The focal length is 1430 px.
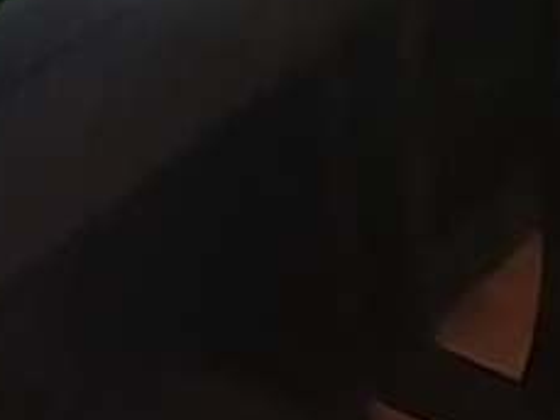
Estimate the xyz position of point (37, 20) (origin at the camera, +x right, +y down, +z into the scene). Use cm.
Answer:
(-18.3, -14.3, 107.5)

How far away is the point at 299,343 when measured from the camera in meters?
1.39

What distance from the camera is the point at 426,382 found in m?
1.46

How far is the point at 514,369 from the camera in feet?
4.71

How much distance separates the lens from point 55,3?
3.492 ft

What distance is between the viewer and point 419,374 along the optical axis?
144.8 cm

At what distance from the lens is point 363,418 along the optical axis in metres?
1.48

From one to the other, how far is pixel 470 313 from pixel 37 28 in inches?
21.48

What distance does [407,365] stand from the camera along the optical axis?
143.9cm

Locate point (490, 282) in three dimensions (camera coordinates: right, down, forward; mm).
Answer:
(200, 69, 1375)

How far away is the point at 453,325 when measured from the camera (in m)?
1.41

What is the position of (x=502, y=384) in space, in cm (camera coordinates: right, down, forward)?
(22.3, 17.5, 144.7)

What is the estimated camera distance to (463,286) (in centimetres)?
136.6
